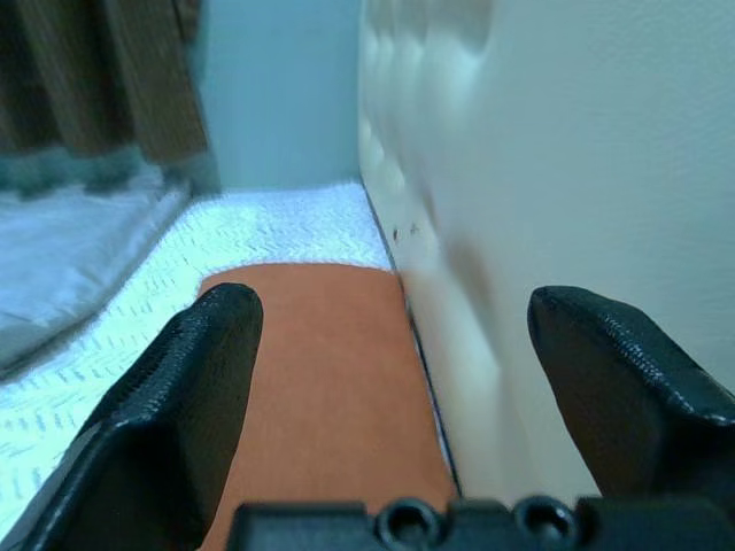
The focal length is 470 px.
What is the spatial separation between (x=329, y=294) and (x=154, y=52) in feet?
2.000

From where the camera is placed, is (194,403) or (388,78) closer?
(194,403)

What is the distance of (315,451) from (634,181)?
0.224 m

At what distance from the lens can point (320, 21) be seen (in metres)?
0.873

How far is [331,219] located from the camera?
85.9 cm

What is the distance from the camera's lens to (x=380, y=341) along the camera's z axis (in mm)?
398

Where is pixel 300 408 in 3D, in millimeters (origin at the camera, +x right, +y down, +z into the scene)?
(-44, 90, 311)

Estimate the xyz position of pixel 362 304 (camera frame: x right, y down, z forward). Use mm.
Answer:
(-5, 31, 452)

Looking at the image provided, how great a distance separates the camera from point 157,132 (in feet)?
2.762

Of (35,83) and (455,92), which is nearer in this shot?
(455,92)

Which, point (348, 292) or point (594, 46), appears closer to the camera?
point (594, 46)

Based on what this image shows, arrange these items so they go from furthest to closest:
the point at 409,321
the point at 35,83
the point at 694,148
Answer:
the point at 35,83 → the point at 409,321 → the point at 694,148

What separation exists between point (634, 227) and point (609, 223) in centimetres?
1.1

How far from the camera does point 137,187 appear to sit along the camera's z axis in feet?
3.086

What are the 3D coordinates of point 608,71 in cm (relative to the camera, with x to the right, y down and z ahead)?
(8.2, -6.9, 15.7)

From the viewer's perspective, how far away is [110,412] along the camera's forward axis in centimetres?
6.0

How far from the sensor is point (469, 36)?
303mm

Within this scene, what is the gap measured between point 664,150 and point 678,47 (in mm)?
28

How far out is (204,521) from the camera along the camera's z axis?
7.0 cm

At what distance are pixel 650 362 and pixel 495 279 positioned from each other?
0.192m

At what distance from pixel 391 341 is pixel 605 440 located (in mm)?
328

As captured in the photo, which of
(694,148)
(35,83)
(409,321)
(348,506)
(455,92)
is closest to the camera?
(348,506)

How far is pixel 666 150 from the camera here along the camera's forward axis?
132 millimetres
